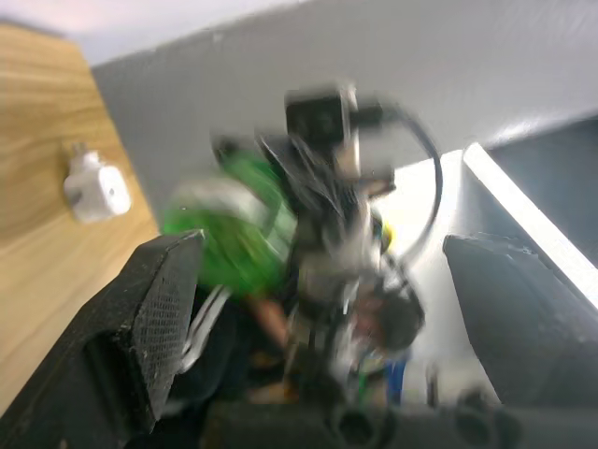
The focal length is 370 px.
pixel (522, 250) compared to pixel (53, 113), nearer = Pixel (522, 250)
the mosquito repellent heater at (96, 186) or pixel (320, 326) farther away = The mosquito repellent heater at (96, 186)
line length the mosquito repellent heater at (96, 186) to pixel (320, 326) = 26.6 cm
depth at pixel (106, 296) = 6.8 cm
